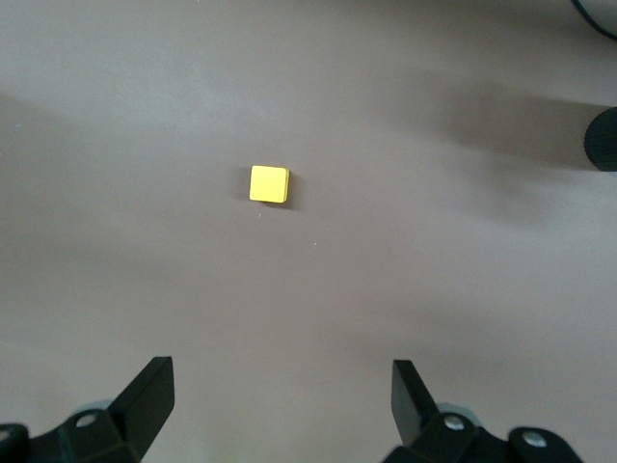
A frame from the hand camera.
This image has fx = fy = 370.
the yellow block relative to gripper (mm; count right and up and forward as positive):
-46, 91, 385
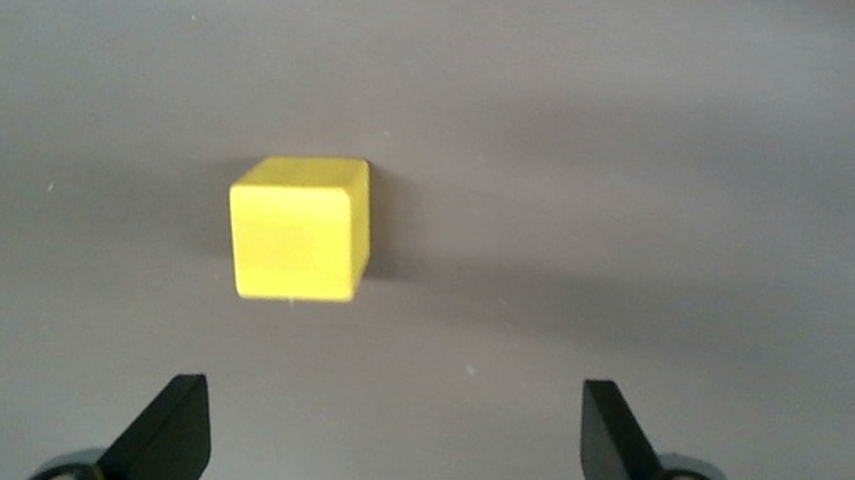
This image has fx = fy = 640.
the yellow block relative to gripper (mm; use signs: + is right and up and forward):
-47, 30, 100
